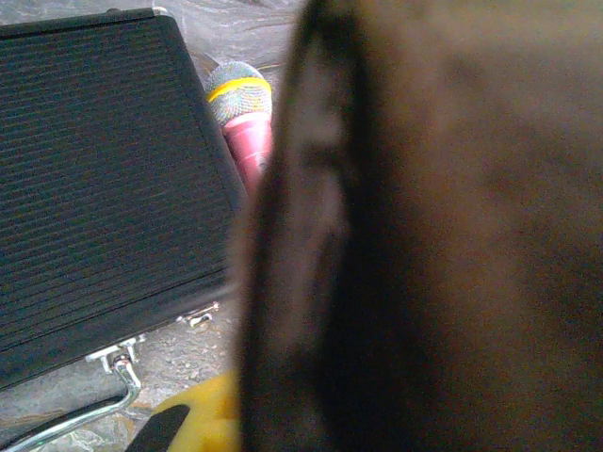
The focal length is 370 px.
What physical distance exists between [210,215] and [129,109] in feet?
0.272

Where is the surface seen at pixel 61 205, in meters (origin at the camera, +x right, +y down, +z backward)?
(-0.133, -0.011, -0.199)

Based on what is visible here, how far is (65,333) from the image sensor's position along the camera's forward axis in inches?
7.21

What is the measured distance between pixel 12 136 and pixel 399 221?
21.4cm

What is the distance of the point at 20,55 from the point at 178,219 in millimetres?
138

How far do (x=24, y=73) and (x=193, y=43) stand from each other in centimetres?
14.8

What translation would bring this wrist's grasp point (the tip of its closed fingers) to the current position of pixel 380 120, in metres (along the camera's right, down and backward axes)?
(0.030, -0.079, -0.061)

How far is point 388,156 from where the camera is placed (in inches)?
5.85

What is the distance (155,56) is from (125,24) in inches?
1.20

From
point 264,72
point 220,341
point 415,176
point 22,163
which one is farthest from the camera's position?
point 264,72

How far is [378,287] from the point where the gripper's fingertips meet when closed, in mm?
40

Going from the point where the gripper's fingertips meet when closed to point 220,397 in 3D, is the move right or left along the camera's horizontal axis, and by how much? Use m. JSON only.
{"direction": "left", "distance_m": 0.017}

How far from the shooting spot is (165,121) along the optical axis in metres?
0.227

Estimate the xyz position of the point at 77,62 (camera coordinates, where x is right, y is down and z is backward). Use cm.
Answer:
(-14.0, -10.1, -22.4)

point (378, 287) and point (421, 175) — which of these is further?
point (421, 175)

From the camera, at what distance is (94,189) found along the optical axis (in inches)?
8.08

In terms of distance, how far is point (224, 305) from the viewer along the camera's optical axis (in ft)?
0.881

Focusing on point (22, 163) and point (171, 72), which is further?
point (171, 72)

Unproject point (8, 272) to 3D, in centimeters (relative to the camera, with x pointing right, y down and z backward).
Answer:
(-15.0, 2.3, -18.4)

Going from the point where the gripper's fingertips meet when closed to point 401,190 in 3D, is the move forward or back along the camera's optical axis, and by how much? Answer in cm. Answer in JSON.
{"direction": "forward", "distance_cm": 4.9}

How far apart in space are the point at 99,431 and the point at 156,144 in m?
0.183

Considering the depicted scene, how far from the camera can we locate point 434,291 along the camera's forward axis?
11.9 centimetres

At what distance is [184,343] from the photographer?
0.255 m

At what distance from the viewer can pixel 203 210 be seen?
0.711 ft

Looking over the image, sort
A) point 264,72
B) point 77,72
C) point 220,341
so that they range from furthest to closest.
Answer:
1. point 264,72
2. point 220,341
3. point 77,72

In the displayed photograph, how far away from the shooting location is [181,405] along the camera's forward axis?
6.3 cm
